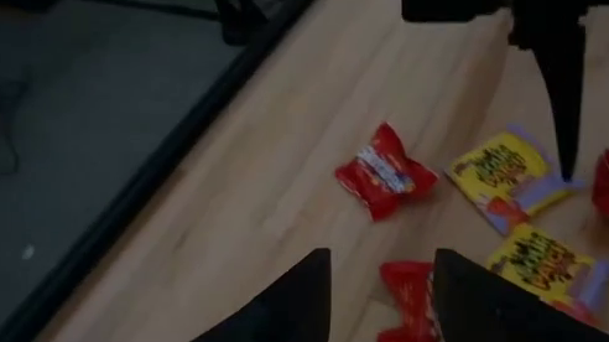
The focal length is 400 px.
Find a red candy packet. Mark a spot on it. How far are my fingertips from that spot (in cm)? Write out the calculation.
Where the fingertips would meet: pixel (387, 270), depth ≈ 11.0 cm
Red candy packet: pixel (381, 176), depth ≈ 34.5 cm
Ahead = object depth - fingertip depth = 34.5 - 11.0 = 23.5 cm
Right of the fingertips ≈ 1.7 cm
Down from the fingertips ≈ -4.0 cm
Distance = √(ahead² + right² + down²) = √(23.5² + 1.7² + (-4.0)²) = 23.9 cm
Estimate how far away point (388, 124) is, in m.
0.362
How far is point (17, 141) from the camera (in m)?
1.946
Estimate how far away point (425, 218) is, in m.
0.330
